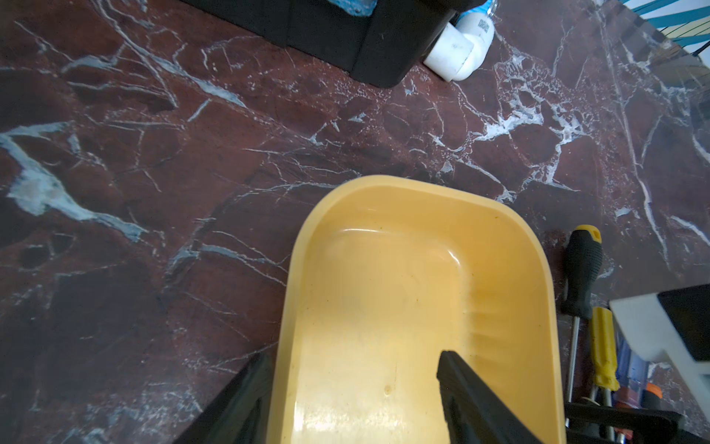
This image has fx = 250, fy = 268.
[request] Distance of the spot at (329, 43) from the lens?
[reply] The spot at (329, 43) appears at a camera distance of 184 mm.
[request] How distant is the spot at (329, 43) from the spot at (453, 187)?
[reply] distance from the spot at (453, 187) to the spot at (329, 43) is roughly 152 mm
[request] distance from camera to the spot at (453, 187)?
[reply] From where the picture was taken, the spot at (453, 187) is about 230 mm away.
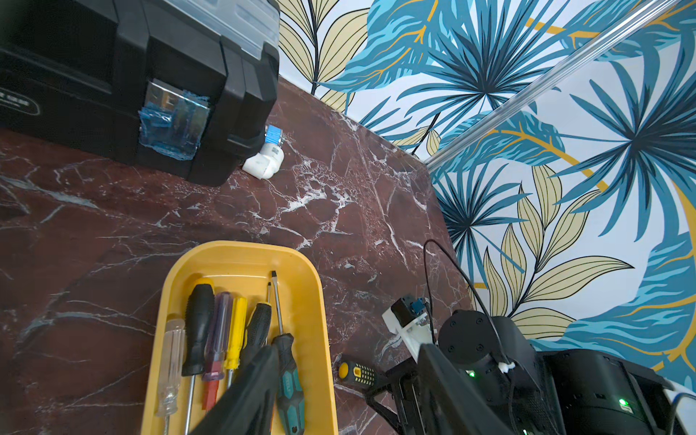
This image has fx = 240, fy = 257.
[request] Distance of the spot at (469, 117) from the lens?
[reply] The spot at (469, 117) appears at a camera distance of 801 mm.
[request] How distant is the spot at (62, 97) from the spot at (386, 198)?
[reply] distance from the spot at (386, 198) to the spot at (62, 97) is roughly 547 mm
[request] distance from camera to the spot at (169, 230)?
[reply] From where the picture was taken, the spot at (169, 230) is about 284 mm away.
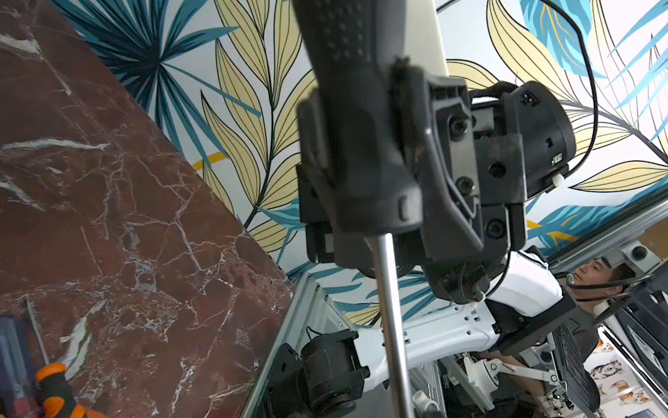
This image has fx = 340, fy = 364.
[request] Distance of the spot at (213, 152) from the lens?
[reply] The spot at (213, 152) appears at a camera distance of 708 mm.
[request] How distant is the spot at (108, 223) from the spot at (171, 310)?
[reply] distance from the spot at (171, 310) to the spot at (108, 223) is roughly 125 mm
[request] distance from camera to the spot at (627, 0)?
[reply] From where the picture was taken, the spot at (627, 0) is about 513 mm away.
